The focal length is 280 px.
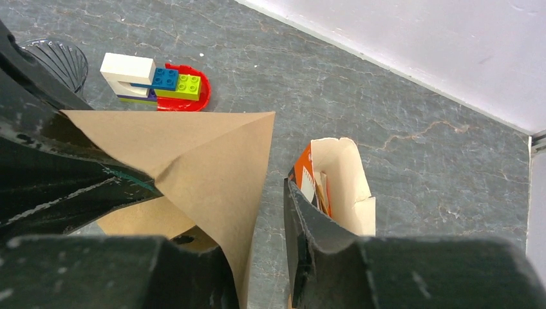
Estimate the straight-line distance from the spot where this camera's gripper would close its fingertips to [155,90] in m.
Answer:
0.330

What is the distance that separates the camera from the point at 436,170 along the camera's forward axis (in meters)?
0.483

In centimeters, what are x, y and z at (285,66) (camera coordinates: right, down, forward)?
(2.6, -16.4, 51.4)

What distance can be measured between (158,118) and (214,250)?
4.9 cm

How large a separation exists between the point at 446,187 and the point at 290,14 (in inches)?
16.98

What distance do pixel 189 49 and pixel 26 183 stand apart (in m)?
0.459

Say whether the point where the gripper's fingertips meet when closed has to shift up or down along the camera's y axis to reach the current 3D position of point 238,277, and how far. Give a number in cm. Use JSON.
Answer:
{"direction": "down", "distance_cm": 2.1}

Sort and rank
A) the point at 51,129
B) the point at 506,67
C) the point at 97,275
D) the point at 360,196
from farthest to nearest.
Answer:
1. the point at 506,67
2. the point at 360,196
3. the point at 51,129
4. the point at 97,275

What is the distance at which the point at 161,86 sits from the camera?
0.400 metres

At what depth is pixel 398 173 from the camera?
0.470 meters

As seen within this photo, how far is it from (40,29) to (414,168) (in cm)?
68.2

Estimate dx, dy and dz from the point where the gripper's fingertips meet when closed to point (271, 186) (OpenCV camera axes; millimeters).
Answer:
(1, 31, 281)

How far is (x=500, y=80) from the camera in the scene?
493 mm

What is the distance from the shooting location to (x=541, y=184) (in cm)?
50.9

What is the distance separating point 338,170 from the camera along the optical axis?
0.345m

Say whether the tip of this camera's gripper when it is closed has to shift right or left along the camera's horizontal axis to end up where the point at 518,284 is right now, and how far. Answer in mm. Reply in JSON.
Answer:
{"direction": "right", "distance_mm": 29}

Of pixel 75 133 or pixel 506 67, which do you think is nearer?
pixel 75 133

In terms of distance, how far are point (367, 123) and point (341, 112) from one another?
0.051m

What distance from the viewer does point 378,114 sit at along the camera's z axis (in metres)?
0.506

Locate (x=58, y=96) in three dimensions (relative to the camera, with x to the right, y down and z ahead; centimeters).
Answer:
(-6.6, -1.8, 8.6)

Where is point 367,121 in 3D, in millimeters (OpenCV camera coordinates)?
(172, -61, 498)

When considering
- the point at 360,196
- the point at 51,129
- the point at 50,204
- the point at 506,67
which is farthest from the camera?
the point at 506,67

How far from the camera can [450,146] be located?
0.505 metres

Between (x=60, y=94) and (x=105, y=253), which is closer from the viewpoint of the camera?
(x=105, y=253)

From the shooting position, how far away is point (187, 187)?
77 mm

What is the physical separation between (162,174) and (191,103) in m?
0.381

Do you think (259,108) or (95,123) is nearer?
(95,123)
